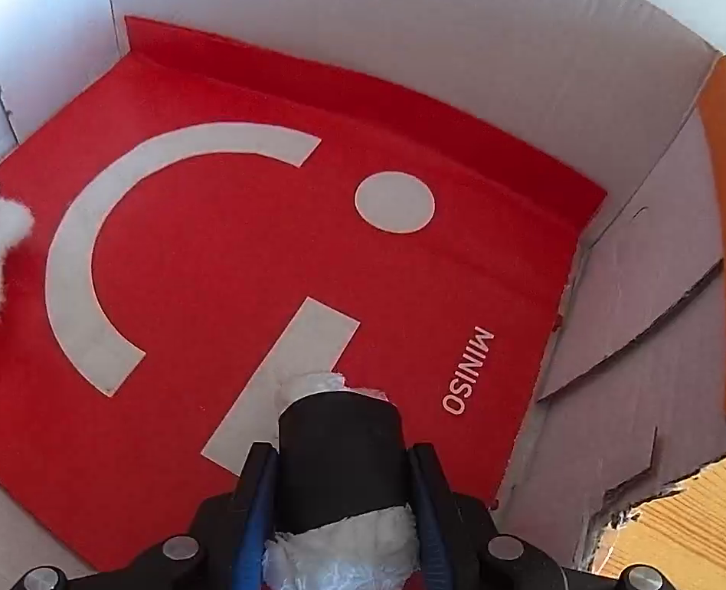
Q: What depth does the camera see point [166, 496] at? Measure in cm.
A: Roughly 11.9 cm.
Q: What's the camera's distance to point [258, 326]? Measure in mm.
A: About 151 mm from the camera.
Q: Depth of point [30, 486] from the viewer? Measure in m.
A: 0.113 m from the camera.
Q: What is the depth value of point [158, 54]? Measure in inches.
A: 8.2 in.
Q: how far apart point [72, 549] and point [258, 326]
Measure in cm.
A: Approximately 9.4 cm.
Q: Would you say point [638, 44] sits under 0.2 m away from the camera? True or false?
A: True.
